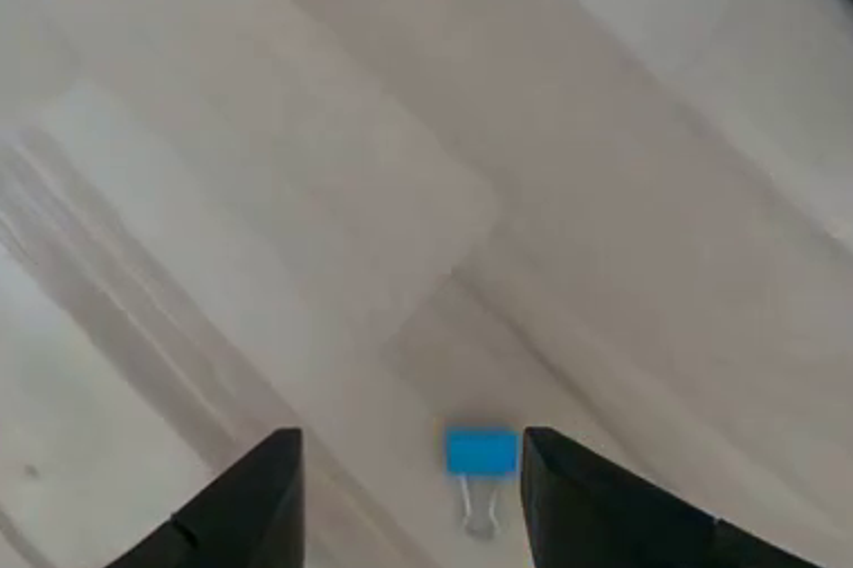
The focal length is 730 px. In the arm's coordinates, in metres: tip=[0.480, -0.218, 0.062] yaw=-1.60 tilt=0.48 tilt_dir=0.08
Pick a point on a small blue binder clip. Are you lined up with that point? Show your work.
Small blue binder clip: pixel (479, 454)
Where the gripper would land: (409, 441)
Offset right in the picture ~ 0.015 m
Offset up in the picture ~ -0.004 m
Picture right, in the arm's axes = (cos(yaw), sin(yaw)) = (cos(-1.60), sin(-1.60)) = (-0.029, -1.000)
Picture up, in the arm's axes = (-sin(yaw), cos(yaw)) = (1.000, -0.029)
Move = offset right * picture right + offset up * picture up = 0.015 * (-0.029, -1.000) + (-0.004) * (1.000, -0.029) = (-0.004, -0.015) m
New position = tip + move = (0.480, -0.218) + (-0.004, -0.015) = (0.476, -0.233) m
Length of the move = sqrt((-0.004)**2 + (-0.015)**2) = 0.016 m
Lined up (within 0.02 m)? 0.016 < 0.02, so yes
